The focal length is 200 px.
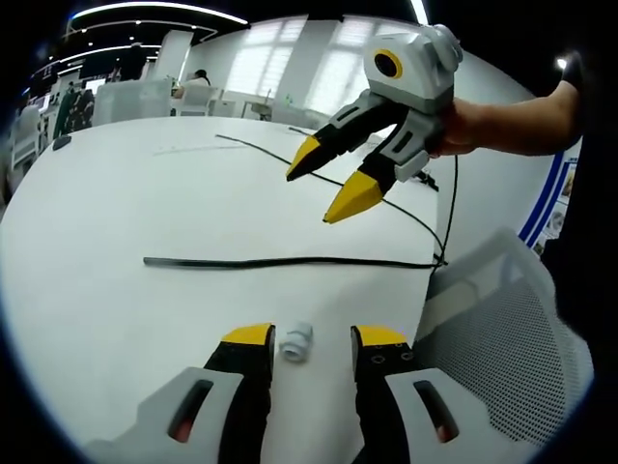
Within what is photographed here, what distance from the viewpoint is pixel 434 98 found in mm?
110

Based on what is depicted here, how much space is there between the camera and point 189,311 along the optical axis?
138 millimetres

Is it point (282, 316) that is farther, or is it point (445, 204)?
point (445, 204)

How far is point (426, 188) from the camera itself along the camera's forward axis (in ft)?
4.128

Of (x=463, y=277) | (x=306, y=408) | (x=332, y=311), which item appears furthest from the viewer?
(x=463, y=277)

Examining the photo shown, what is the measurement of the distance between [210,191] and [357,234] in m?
0.255

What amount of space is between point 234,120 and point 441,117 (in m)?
1.129

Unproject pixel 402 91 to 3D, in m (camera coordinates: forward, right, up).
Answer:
(0.127, 0.074, 0.118)

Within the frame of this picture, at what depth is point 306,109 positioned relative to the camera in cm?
268.6

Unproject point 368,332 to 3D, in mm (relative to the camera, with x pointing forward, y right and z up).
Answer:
(97, 30, -52)

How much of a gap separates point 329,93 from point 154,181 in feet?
9.542

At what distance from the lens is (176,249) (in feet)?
0.594

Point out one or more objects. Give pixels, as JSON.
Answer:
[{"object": "white cable gland", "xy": [295, 340]}]

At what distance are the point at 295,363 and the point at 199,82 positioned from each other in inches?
124.83

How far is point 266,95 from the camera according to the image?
9.902ft

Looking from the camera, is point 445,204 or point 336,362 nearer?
point 336,362

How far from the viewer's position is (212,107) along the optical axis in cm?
263.5

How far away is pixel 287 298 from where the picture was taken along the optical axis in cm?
19.0
